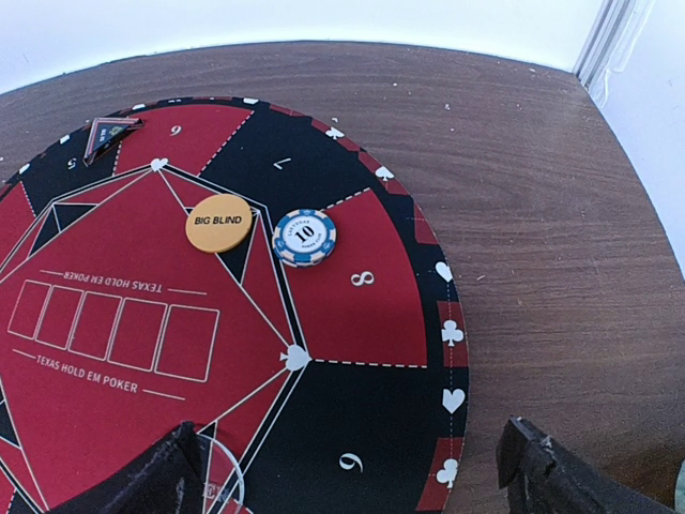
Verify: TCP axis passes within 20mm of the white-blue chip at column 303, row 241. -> no
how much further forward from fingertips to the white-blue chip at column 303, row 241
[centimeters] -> 15.1cm
